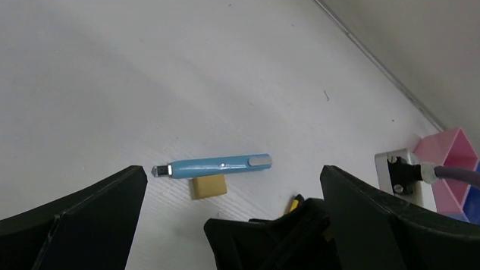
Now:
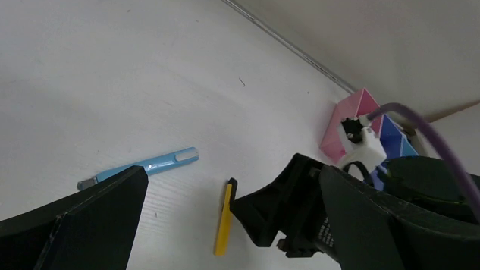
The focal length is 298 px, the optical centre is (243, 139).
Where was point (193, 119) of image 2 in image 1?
[272, 125]
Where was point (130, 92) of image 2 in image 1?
[217, 86]
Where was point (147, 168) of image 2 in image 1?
[219, 167]
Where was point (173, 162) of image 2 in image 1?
[245, 166]
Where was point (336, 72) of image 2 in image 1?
[426, 104]
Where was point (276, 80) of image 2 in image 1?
[361, 101]
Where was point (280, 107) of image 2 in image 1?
[361, 130]
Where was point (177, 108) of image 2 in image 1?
[258, 110]
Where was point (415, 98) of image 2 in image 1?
out of view
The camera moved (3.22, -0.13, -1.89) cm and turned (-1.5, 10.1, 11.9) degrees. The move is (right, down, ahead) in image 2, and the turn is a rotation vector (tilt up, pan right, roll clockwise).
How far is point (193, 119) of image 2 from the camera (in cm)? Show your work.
In image 1: (272, 125)
Lens distortion: small
Without the rotation = (272, 125) rotated by (1.5, -10.1, -11.9) degrees = (215, 117)
Shift in x = 215 − 193 = 22 px
Pixels from centre = 215 − 243 = -28 px
Depth = (focal length × move right − pixels from centre × move ahead) / shift = (298 × 3.22 − (-28) × (-1.89)) / 22 = (959.56 − 52.92) / 22 = 906.64 / 22 = 41.2 cm
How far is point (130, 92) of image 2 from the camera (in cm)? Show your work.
In image 1: (217, 86)
Lens distortion: small
Without the rotation = (217, 86) rotated by (1.5, -10.1, -11.9) degrees = (151, 88)
Shift in x = 151 − 130 = 21 px
Pixels from centre = 151 − 243 = -92 px
Depth = (focal length × move right − pixels from centre × move ahead) / shift = (298 × 3.22 − (-92) × (-1.89)) / 21 = (959.56 − 173.88) / 21 = 785.68 / 21 = 37.4 cm
